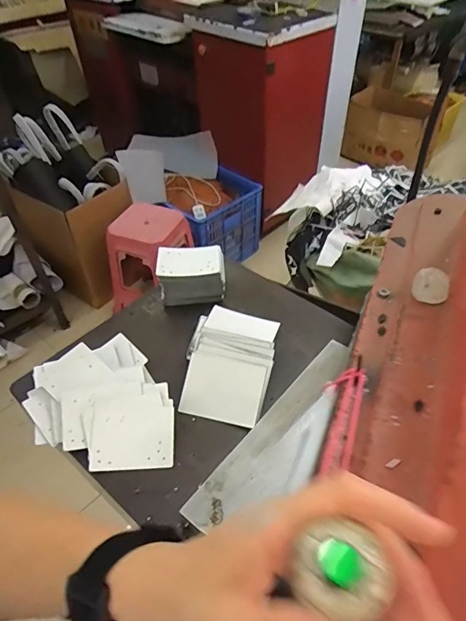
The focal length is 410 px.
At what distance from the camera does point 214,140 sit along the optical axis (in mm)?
2287

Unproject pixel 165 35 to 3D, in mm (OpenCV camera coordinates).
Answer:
(-334, -1369, 2193)

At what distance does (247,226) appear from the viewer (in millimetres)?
2266

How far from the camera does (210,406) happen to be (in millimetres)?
550

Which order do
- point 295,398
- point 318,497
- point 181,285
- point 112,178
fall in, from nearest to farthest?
point 318,497
point 295,398
point 181,285
point 112,178

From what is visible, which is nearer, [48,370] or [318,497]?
[318,497]

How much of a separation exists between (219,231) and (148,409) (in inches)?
65.62

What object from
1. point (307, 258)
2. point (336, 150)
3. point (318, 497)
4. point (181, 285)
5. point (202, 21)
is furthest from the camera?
point (336, 150)

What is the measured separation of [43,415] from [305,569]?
467mm

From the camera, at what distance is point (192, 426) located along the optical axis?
0.54 meters

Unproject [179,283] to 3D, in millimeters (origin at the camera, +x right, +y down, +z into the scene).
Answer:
(-86, -42, 677)

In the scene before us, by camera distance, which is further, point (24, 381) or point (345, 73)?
point (345, 73)

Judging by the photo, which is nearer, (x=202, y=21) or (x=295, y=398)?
(x=295, y=398)

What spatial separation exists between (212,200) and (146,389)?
1.72m

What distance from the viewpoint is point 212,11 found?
2100 millimetres

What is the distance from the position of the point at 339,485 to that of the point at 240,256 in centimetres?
221.3

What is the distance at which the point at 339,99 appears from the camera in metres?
2.32

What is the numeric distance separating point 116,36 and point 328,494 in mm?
2751

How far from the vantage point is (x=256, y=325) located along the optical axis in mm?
628

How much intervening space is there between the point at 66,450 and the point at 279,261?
6.585 feet

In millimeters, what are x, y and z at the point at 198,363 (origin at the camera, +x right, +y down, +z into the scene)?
(-48, 75, 576)

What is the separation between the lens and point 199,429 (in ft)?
1.77

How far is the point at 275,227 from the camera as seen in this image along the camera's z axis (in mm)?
2432
